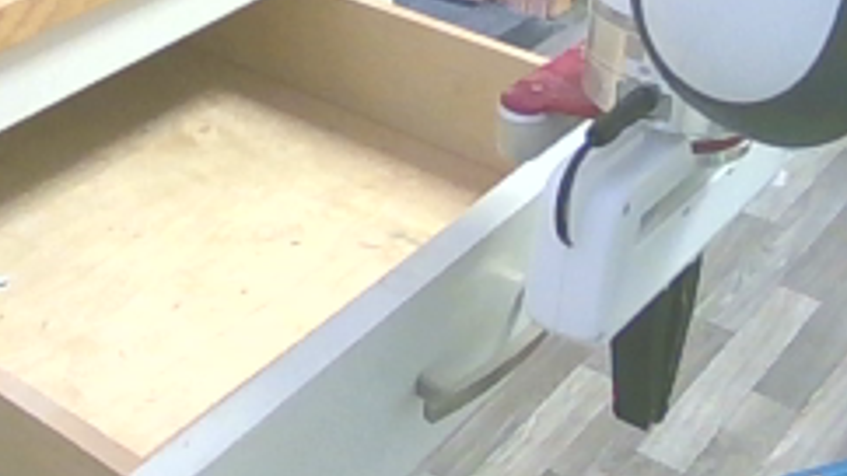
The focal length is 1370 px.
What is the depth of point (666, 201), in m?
0.579
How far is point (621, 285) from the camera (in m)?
0.559
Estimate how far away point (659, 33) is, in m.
0.446
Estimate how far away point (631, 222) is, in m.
0.551
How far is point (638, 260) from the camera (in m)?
0.566
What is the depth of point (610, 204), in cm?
53.3
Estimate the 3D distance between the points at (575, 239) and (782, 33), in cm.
15.4
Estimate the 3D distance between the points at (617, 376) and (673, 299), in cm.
5.3
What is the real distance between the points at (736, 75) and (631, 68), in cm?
13.5
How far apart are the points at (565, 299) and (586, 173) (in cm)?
5.3
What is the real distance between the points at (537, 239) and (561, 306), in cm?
2.8
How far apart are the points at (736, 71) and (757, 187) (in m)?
0.253
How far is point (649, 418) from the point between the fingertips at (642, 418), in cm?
1.4
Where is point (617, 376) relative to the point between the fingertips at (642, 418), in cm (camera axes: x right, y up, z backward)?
-1.6, 2.3, 1.3
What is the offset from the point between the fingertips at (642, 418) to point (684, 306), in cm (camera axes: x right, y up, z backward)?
1.2, 5.9, 2.7
